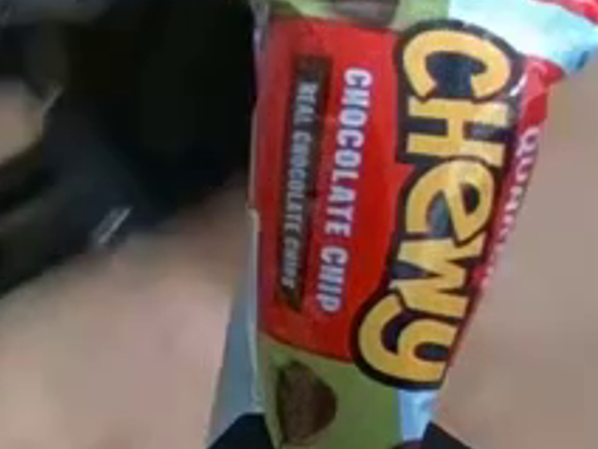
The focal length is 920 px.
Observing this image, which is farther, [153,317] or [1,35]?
[153,317]

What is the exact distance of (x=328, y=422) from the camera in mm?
89

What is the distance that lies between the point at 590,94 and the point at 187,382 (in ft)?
0.788

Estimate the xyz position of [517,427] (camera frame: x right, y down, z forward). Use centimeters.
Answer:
(8.7, 8.2, 36.9)

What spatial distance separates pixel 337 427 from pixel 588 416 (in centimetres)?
30.4

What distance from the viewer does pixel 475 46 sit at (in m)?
0.085

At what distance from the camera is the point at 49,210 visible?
471mm

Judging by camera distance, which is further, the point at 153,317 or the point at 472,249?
the point at 153,317

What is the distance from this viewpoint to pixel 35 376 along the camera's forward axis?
43.7 centimetres

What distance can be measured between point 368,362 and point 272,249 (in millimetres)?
14

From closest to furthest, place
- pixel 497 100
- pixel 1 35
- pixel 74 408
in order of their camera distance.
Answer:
1. pixel 497 100
2. pixel 1 35
3. pixel 74 408

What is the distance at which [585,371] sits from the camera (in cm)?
37.8

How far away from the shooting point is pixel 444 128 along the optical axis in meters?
0.084

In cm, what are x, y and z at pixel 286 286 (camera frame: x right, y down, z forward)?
(-0.1, 0.6, 8.9)

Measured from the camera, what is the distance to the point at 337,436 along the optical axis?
8.9 cm

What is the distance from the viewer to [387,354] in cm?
8.8

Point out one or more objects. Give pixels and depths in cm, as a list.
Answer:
- red-green Chewy choc-chip granola bar (407, 230): 8.5 cm
